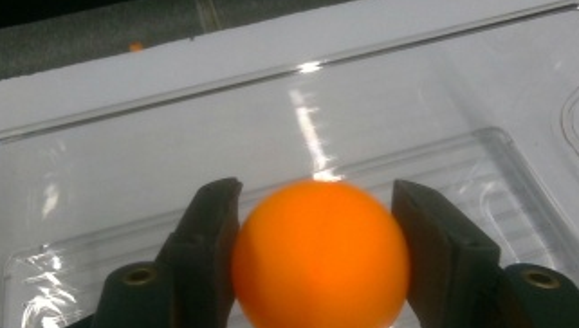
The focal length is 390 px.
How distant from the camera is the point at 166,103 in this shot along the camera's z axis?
21.6cm

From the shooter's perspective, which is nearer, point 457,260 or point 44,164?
point 457,260

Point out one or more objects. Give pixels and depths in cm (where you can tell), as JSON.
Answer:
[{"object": "ball", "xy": [318, 273], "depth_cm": 7.5}, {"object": "clear plastic tray", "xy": [457, 83]}]

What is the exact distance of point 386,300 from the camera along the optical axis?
0.077m

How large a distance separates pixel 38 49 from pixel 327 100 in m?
1.205

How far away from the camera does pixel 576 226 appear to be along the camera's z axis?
17.8 cm

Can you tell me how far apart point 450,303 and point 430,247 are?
0.011m

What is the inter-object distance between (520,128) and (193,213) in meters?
0.188

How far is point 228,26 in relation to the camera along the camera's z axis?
3.852 ft

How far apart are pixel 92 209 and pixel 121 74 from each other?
87 millimetres

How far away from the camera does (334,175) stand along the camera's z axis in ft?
0.629

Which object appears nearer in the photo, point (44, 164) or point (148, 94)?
point (44, 164)

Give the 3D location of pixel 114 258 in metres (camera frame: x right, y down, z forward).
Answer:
(-0.078, 0.042, 0.171)

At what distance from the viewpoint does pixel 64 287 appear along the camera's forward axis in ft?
0.540

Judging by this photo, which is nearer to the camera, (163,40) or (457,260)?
(457,260)

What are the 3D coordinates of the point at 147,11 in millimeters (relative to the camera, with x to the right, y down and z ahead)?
(-431, -460, 1190)

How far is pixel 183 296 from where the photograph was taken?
71mm

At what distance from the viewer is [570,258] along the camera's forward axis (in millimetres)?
170
